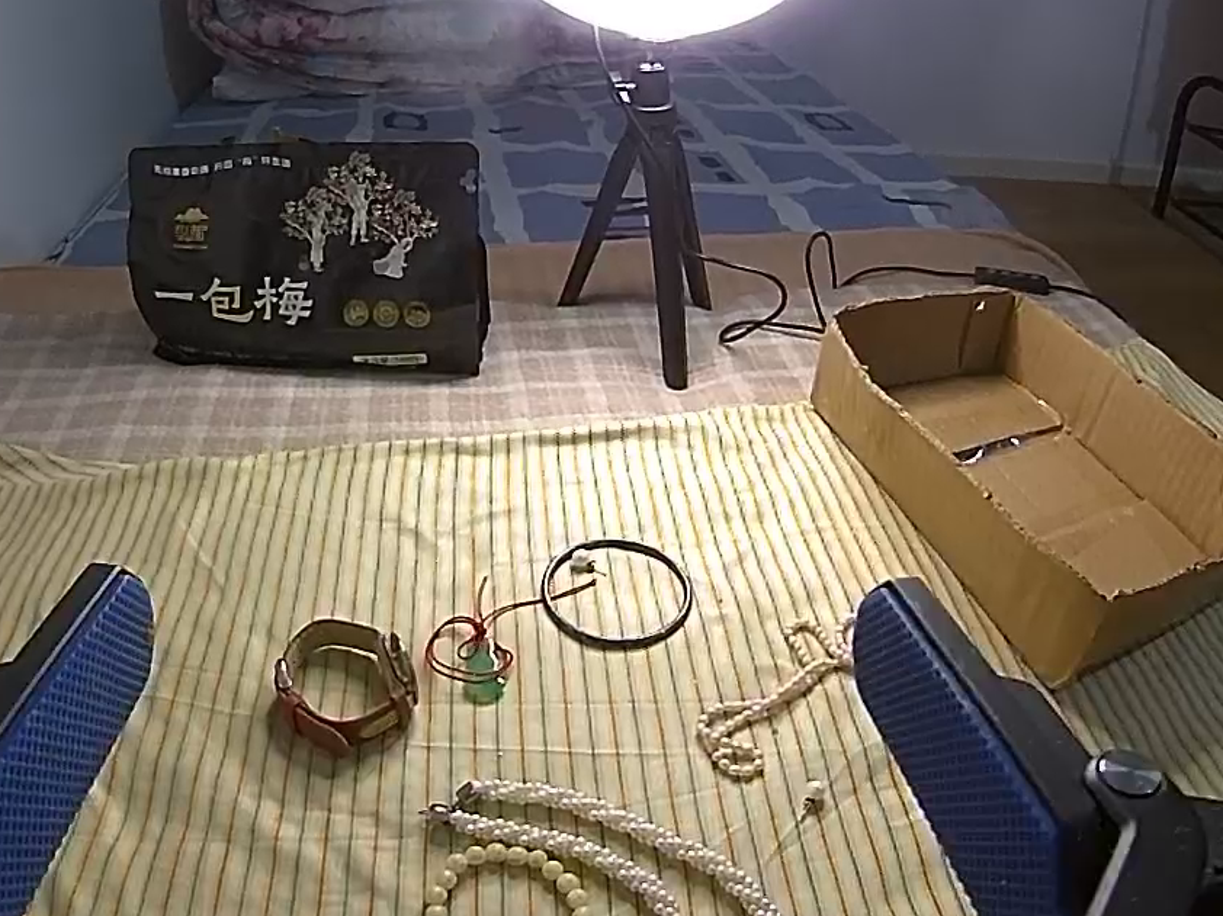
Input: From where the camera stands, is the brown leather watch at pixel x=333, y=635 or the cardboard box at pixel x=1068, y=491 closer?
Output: Closer: the brown leather watch
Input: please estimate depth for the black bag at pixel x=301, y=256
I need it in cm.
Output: It's about 55.8cm away.
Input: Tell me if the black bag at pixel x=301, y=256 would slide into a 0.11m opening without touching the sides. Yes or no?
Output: no
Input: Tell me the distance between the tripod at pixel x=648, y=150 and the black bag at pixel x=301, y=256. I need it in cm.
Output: Roughly 23.0cm in a straight line.
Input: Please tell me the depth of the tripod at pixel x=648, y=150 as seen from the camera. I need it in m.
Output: 0.555m, roughly.
